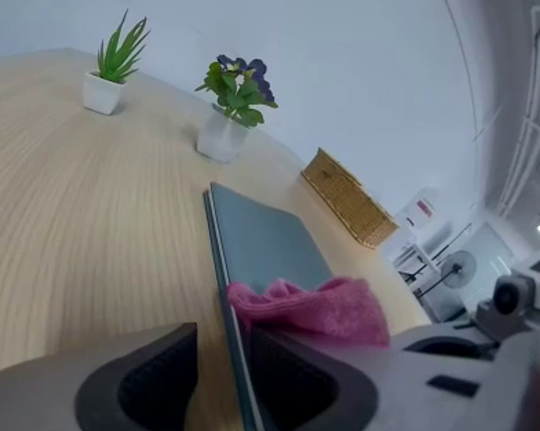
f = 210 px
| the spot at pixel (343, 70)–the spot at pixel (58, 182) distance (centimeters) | 117.2 |
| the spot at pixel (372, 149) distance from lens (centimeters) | 132.6 |
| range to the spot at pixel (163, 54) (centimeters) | 57.7 |
